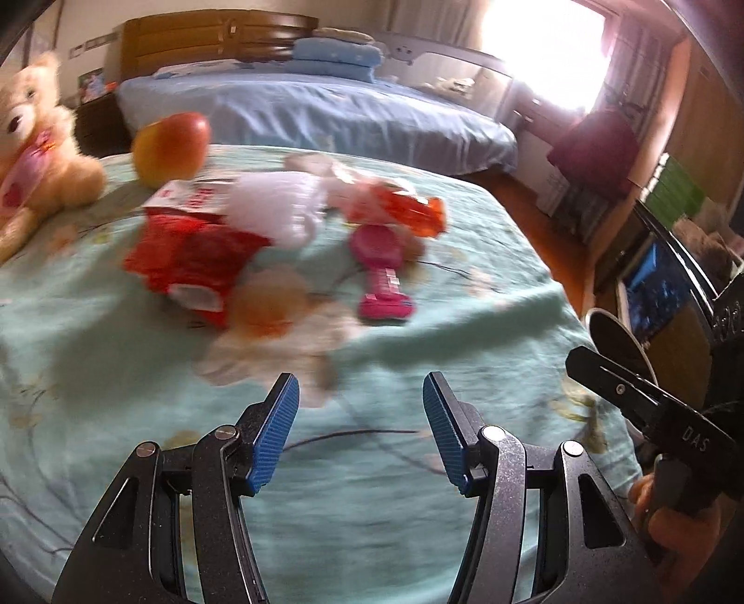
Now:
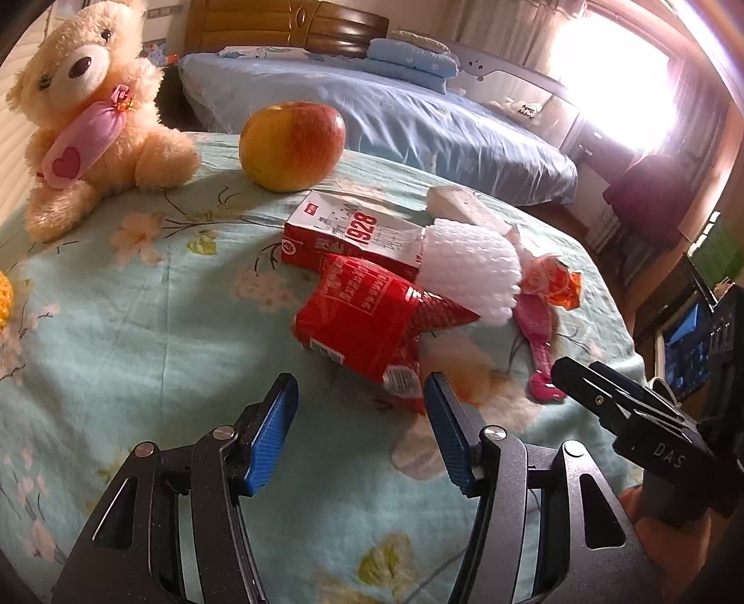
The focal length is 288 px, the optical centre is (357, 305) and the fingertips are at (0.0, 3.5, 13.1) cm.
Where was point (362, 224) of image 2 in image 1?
[201, 195]
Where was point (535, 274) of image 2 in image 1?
[362, 202]
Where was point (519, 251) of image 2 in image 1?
[328, 181]
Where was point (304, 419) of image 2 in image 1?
[138, 337]
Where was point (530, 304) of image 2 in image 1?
[368, 234]
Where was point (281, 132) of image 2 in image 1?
[151, 143]
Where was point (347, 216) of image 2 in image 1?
[191, 193]
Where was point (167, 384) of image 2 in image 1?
[64, 326]
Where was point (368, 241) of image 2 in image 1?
[200, 206]
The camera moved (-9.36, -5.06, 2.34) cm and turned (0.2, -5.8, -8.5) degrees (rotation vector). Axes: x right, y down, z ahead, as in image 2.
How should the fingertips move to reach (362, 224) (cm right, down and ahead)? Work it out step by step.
In image 1: (201, 195)
Lens distortion: too large to triangulate
Depth ≈ 17.9 cm
Right of the camera ≈ 0.3 cm
Down from the camera ≈ -5.2 cm
Offset = (right, down, depth) - fingertips = (0.3, -5.2, 17.9) - (0.0, 3.5, 13.1) = (0.3, -8.7, 4.8) cm
Would the fingertips close on that exact spot? no
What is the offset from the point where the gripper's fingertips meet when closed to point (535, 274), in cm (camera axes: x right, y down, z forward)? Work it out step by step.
In image 1: (362, 202)
Lens distortion: too large to triangulate
Depth ≈ 17.7 cm
Right of the camera ≈ 12.7 cm
Down from the camera ≈ -2.2 cm
Offset = (right, down, depth) - fingertips = (12.7, -2.2, 17.7) - (0.0, 3.5, 13.1) = (12.7, -5.7, 4.6) cm
Would the fingertips close on that exact spot? no
